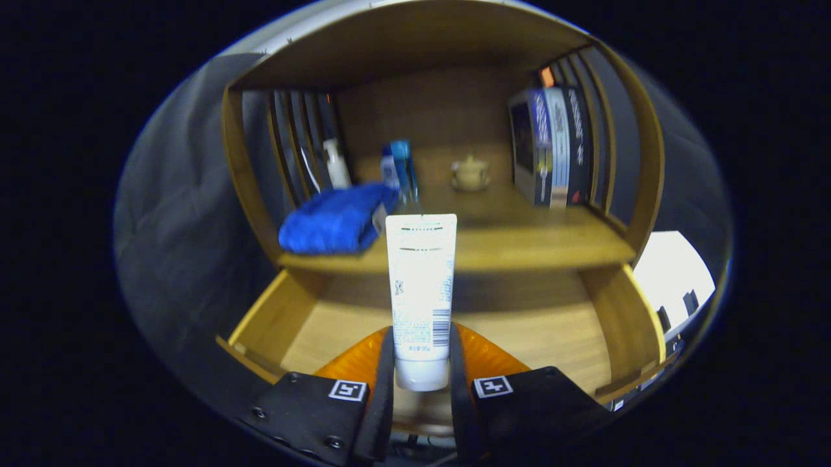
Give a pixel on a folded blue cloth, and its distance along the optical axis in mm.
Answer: (334, 219), 308 mm
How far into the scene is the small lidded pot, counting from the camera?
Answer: 456 mm
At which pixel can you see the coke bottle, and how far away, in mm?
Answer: Not in this picture
